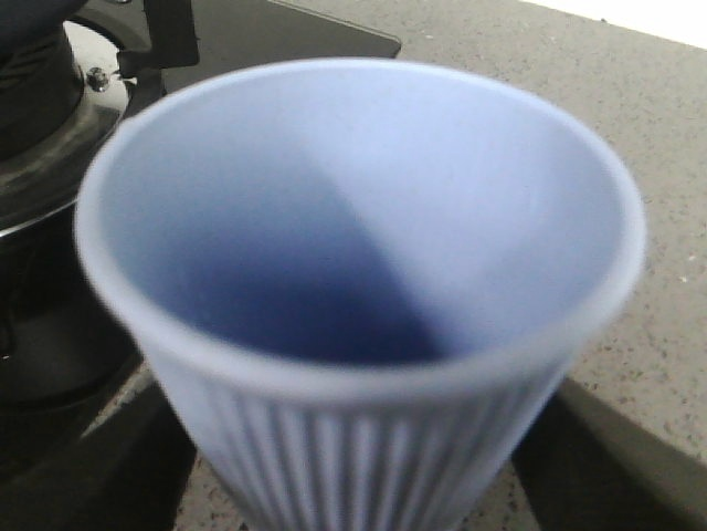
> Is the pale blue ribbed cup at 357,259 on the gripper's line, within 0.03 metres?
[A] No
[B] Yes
B
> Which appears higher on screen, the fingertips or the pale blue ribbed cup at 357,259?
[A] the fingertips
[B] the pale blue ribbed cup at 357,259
B
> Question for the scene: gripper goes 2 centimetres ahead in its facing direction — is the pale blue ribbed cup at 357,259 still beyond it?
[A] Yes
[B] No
A
